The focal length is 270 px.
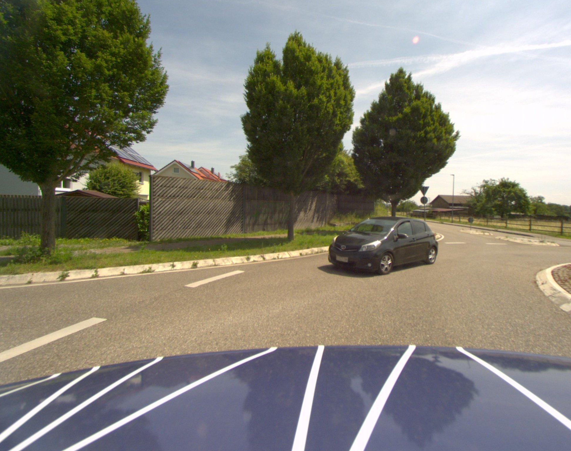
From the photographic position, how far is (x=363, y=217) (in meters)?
25.2

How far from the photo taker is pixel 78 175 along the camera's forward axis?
26.7 feet

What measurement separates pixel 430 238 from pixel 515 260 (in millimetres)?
5267

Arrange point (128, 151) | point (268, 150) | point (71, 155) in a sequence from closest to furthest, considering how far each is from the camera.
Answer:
point (71, 155), point (128, 151), point (268, 150)

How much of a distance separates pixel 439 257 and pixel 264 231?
11.0m

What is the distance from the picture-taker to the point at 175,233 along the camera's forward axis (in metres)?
13.2

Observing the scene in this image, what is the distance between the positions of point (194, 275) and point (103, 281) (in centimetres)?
184

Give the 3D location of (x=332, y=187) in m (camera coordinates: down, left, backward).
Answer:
(-1.89, -2.36, -12.96)

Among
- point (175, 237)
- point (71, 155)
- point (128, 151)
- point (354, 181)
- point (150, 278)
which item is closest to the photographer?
point (150, 278)

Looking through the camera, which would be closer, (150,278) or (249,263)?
(150,278)

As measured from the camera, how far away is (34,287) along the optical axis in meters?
6.32

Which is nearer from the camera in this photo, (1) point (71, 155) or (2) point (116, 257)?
(1) point (71, 155)

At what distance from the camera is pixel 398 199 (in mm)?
17096

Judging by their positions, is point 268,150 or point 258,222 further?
point 258,222

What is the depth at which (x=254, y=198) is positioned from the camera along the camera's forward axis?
16.4 meters

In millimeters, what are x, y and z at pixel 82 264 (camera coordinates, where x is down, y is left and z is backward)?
(981, 5143, -7800)

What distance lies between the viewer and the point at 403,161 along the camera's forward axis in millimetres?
15570

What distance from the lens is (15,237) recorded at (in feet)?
46.4

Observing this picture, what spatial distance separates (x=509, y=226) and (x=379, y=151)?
85.9 ft

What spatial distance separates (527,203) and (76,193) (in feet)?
187

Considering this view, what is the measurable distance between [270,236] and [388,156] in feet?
28.5

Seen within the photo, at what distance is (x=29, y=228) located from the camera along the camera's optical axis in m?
14.2

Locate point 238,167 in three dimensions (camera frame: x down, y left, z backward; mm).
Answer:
(-3532, 2729, -16645)
